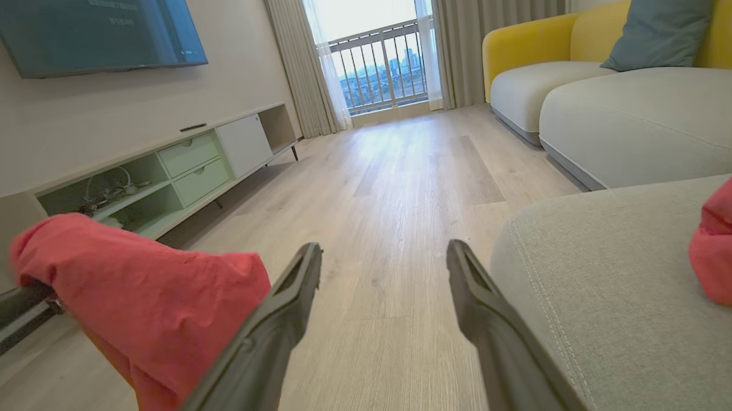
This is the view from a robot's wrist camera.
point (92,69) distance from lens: 1.44 m.
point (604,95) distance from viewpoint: 1.01 m.
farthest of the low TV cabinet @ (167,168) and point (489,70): Point (489,70).
